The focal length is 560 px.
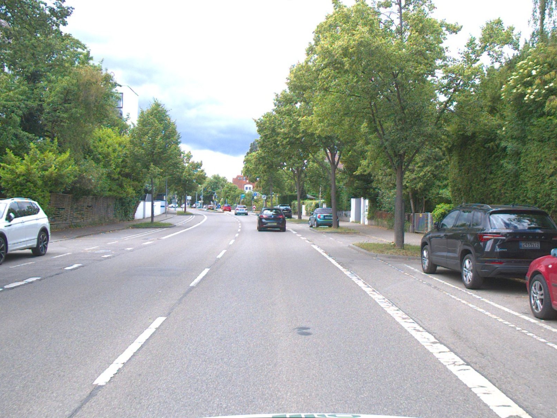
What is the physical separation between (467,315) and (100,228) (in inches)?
1112

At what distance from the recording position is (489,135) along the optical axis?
19.6 metres

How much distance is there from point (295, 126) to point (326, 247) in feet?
46.0

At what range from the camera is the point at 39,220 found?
55.8 feet

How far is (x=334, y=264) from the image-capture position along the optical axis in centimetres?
1545

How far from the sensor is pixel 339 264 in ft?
50.1

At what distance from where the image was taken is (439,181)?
1223 inches

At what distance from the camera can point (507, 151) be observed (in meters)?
18.8

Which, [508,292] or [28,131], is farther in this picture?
[28,131]

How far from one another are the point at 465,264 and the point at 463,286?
47 centimetres

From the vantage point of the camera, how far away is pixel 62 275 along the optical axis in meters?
12.8

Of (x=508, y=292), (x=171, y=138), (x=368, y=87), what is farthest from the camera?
(x=171, y=138)

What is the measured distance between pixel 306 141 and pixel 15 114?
17555 millimetres

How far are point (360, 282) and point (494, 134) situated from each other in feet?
33.4

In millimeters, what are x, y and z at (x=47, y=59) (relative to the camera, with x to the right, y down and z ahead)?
(-5099, -3147, 12484)

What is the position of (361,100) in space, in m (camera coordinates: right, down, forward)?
(2.71, -3.34, 18.16)

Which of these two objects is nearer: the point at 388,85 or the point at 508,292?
the point at 508,292

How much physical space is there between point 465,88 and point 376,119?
3.13 metres

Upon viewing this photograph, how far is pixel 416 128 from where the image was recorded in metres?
17.2

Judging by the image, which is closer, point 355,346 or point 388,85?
point 355,346

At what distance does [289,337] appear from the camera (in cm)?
678

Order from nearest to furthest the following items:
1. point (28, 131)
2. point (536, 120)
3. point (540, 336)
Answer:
point (540, 336)
point (536, 120)
point (28, 131)

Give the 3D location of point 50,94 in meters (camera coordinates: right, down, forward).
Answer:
(-11.55, -5.54, 28.66)
